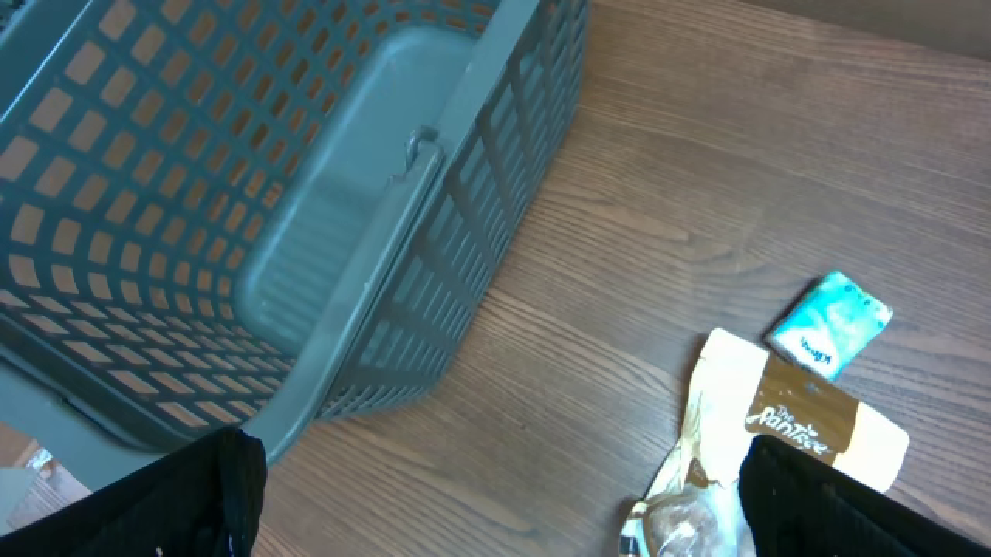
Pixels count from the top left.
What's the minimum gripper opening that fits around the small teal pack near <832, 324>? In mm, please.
Width-wise, the small teal pack near <832, 324> comes in at 76mm.
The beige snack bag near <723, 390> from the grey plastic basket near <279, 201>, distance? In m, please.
Measured in 3D, the distance from the beige snack bag near <723, 390> to the grey plastic basket near <279, 201> is 0.431m.
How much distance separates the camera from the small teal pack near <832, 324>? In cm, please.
Along the camera's viewing axis, the small teal pack near <832, 324> is 37.6cm out.
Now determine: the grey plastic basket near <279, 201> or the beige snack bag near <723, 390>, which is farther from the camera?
In terms of distance to the camera, between the grey plastic basket near <279, 201> and the beige snack bag near <723, 390> the larger belongs to the grey plastic basket.
